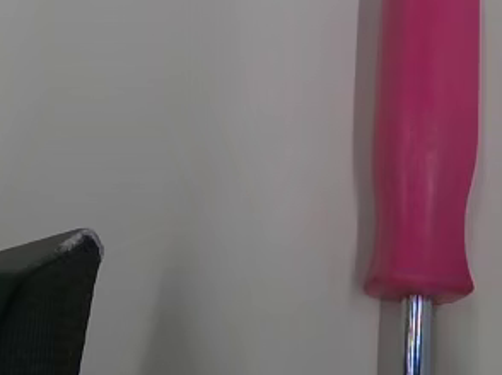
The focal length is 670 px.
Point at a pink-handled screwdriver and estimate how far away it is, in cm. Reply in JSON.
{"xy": [427, 87], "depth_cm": 13.2}
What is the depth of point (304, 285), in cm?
12.8
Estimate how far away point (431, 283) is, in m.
0.122
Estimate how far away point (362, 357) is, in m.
0.124
